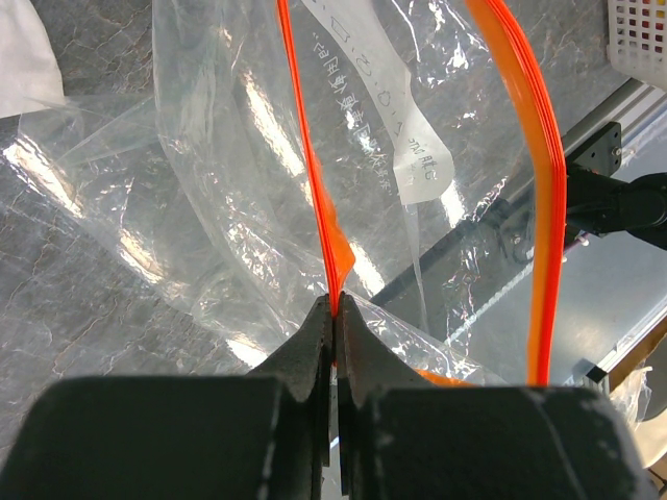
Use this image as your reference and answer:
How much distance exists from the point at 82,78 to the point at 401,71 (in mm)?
216

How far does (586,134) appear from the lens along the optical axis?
46.3 centimetres

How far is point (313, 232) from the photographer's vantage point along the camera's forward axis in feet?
1.12

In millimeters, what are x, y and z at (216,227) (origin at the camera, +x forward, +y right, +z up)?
(298, -90, 18)

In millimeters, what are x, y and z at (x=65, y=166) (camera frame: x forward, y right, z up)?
(238, -162, 50)

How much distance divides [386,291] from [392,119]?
169 millimetres

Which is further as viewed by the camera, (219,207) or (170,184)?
(219,207)

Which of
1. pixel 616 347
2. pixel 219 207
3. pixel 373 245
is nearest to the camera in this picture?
pixel 219 207

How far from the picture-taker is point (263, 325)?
35.1 cm

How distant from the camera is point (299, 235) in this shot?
0.33 m

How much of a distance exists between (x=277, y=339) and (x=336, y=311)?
0.25 m

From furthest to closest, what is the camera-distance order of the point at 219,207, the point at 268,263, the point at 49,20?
the point at 268,263, the point at 219,207, the point at 49,20

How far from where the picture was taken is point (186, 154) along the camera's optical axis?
268 mm

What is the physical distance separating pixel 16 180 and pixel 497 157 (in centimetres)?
39.1

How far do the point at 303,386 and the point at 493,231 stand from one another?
425 mm

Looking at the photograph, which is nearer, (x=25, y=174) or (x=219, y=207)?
(x=25, y=174)

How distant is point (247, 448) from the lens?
0.100ft

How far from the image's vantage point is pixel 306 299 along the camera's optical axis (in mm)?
358

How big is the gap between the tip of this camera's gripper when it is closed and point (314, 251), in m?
0.20

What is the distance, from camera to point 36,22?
0.663 ft

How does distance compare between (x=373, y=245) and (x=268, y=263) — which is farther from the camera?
(x=373, y=245)

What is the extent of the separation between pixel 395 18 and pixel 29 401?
381 millimetres

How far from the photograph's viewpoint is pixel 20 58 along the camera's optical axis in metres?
0.20

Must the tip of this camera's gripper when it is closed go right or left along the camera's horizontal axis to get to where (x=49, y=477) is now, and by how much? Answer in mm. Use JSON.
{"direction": "left", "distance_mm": 19}

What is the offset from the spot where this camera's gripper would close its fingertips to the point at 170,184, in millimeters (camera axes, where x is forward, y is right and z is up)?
(122, -111, 63)

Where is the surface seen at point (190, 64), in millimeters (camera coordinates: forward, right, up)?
(247, -91, 114)

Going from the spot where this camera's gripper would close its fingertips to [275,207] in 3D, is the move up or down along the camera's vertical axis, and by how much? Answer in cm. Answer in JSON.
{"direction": "up", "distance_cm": 5.2}
